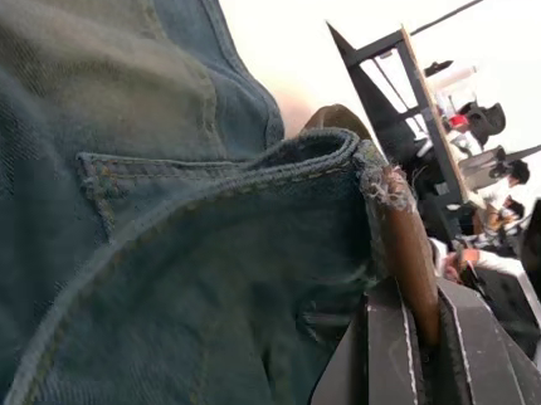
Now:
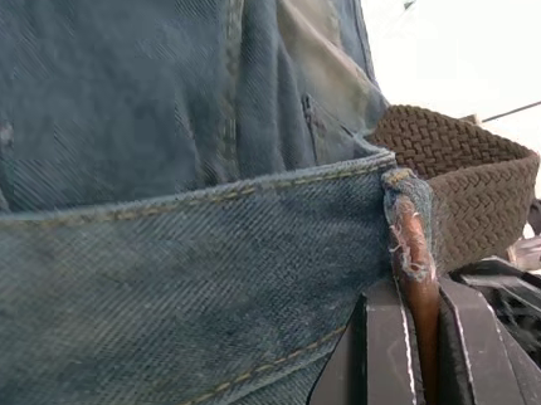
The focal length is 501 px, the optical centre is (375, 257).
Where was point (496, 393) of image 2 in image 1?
on the gripper
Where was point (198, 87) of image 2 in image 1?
out of view
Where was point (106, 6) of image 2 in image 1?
out of view
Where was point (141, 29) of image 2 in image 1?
out of view
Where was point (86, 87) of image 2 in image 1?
out of view
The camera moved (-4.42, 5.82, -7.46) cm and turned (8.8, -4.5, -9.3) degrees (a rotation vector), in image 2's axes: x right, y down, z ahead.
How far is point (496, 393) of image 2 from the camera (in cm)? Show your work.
In image 1: it moves with the camera, so can't triangulate
Estimated depth ≈ 6.6 cm
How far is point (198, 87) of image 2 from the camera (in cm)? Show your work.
In image 1: out of view, so can't triangulate
Estimated depth ≈ 13.6 cm
